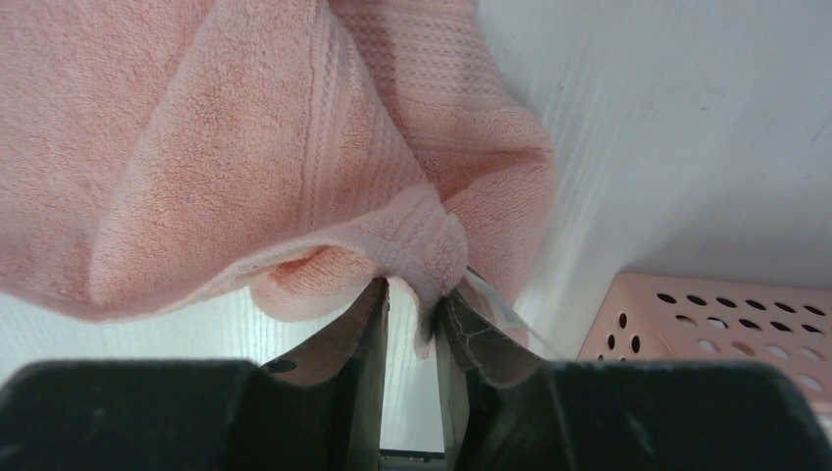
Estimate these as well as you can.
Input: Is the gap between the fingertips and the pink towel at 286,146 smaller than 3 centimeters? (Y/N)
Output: N.
